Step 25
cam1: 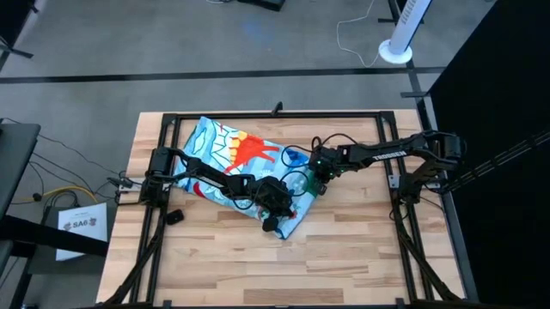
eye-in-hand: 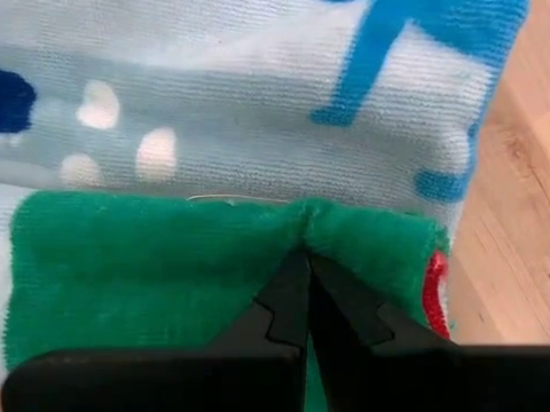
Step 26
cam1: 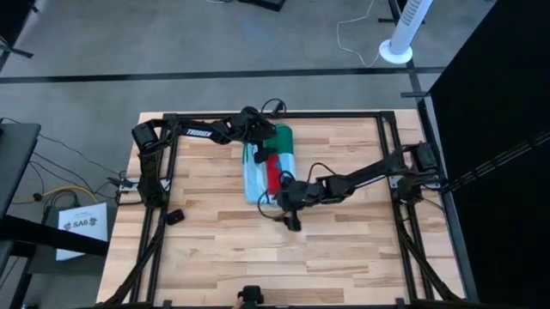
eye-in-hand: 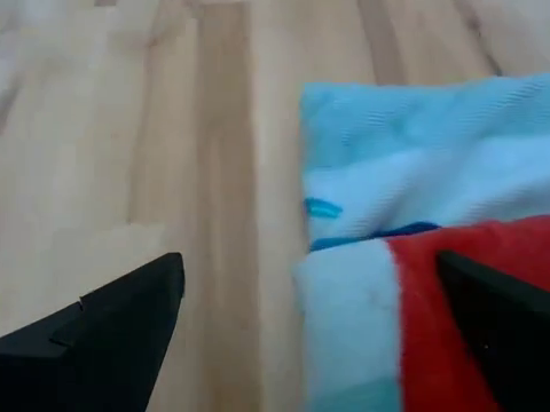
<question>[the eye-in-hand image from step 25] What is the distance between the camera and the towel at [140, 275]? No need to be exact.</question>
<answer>11 cm</answer>
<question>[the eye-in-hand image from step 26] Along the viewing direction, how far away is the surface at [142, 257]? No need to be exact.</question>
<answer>17 cm</answer>
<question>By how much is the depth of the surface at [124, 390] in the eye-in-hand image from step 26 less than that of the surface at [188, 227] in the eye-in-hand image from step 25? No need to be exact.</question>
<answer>4 cm</answer>
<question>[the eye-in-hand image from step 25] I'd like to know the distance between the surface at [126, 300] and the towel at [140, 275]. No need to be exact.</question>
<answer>1 cm</answer>
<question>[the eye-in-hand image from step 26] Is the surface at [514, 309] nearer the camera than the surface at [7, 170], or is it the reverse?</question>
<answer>the surface at [514, 309]</answer>
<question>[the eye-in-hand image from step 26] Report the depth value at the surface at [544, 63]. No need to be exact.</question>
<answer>22 cm</answer>
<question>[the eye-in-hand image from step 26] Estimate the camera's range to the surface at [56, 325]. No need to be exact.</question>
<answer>6 cm</answer>
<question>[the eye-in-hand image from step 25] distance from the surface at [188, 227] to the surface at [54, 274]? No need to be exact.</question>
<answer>5 cm</answer>
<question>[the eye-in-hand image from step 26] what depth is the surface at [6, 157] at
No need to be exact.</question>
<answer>19 cm</answer>
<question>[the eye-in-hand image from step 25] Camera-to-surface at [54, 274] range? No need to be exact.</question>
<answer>12 cm</answer>
